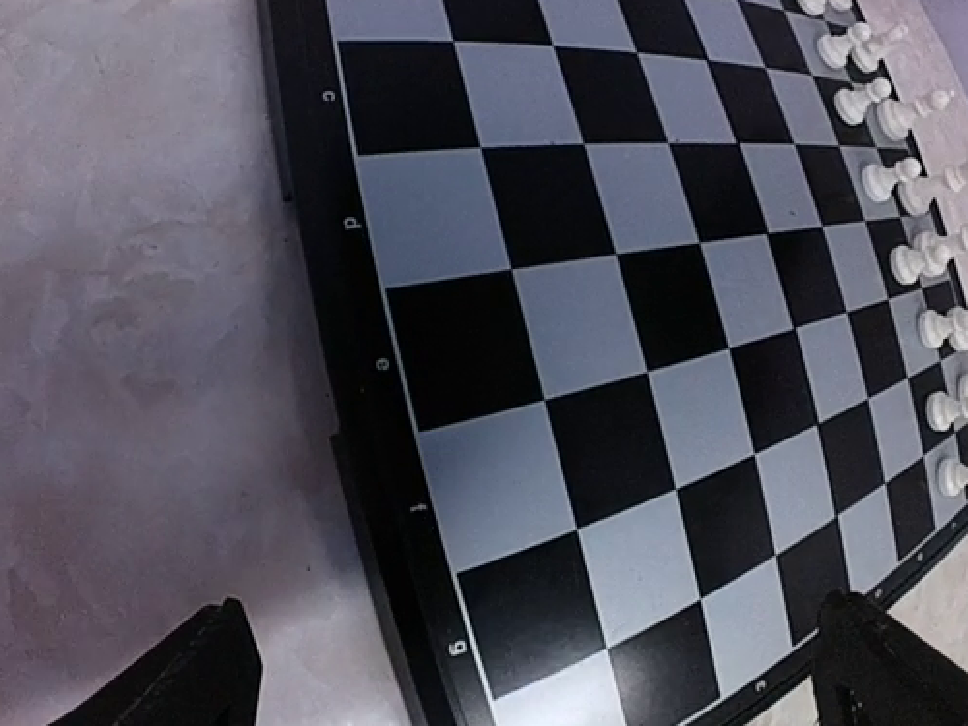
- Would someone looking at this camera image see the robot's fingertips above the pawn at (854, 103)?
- Nope
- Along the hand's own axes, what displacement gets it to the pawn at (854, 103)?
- Right by 5.3 inches, then up by 2.1 inches, then forward by 7.7 inches
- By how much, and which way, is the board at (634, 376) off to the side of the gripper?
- Right by 1.1 inches
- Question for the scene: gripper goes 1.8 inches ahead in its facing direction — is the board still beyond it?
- Yep
